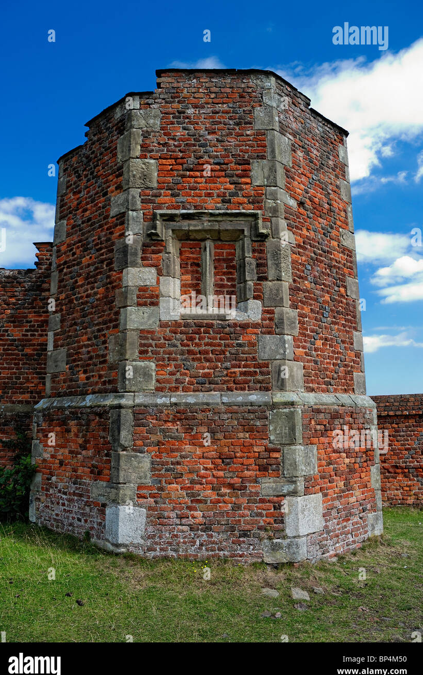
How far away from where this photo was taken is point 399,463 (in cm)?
1072

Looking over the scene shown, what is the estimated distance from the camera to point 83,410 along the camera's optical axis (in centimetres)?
695

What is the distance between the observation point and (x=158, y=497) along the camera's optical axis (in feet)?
20.1

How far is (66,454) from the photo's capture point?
7.23 metres

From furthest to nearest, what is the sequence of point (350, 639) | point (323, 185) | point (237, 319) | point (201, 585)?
point (323, 185)
point (237, 319)
point (201, 585)
point (350, 639)

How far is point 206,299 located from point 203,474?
237 cm

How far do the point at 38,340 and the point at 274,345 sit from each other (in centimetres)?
519

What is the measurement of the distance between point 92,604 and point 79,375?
10.7 ft

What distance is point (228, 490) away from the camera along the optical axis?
6115 millimetres

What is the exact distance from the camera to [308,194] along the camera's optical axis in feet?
24.6

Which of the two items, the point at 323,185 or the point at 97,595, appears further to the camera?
the point at 323,185

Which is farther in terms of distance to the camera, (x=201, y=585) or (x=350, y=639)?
(x=201, y=585)

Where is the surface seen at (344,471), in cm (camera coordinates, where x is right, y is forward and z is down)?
(202, 722, 203)

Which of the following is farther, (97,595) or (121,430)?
(121,430)

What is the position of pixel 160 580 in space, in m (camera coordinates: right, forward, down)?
(-0.60, 5.59, 2.86)

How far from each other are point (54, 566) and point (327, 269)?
580cm

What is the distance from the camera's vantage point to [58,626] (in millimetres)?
4591

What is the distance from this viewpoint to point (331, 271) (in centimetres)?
775

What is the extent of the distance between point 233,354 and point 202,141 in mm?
3164

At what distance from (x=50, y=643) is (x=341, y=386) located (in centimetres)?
520

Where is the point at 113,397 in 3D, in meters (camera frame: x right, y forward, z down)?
(-1.34, 6.46, 0.82)

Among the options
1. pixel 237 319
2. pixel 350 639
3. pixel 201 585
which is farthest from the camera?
pixel 237 319

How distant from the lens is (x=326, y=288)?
7.55 metres
